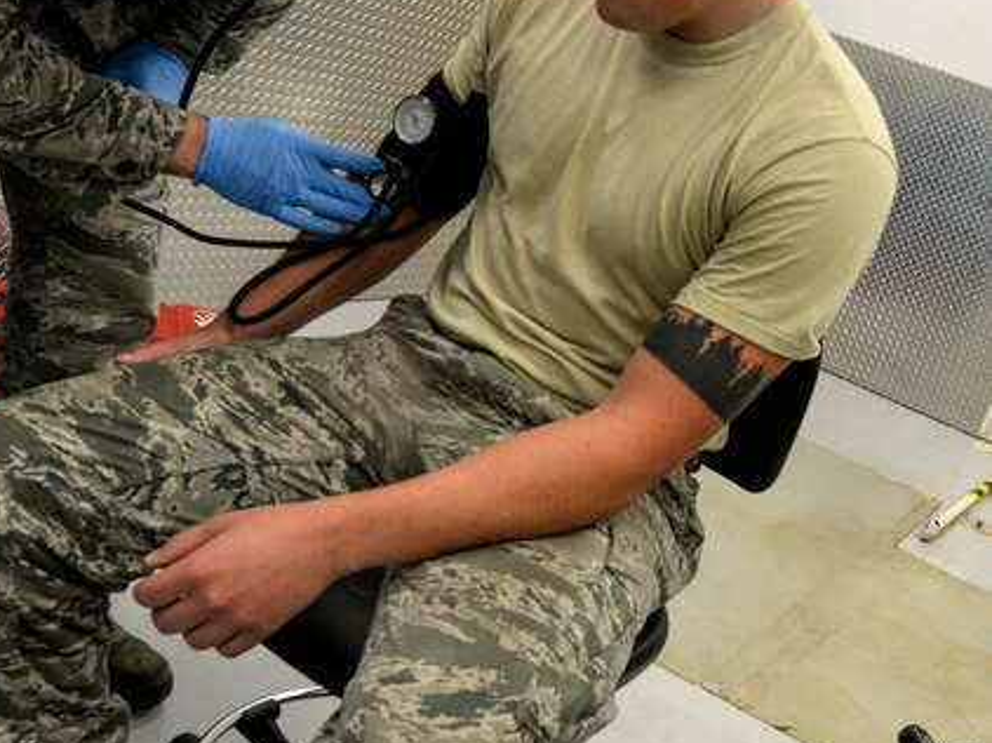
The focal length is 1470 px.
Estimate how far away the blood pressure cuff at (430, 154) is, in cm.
168.3
